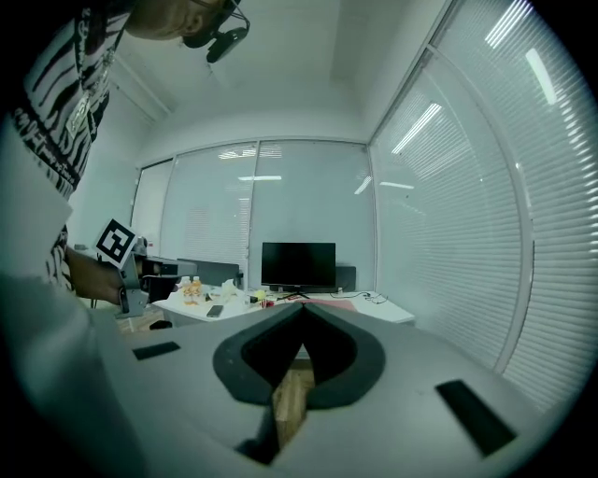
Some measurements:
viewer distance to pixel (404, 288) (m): 0.85
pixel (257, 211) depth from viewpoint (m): 1.36
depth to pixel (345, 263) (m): 1.30
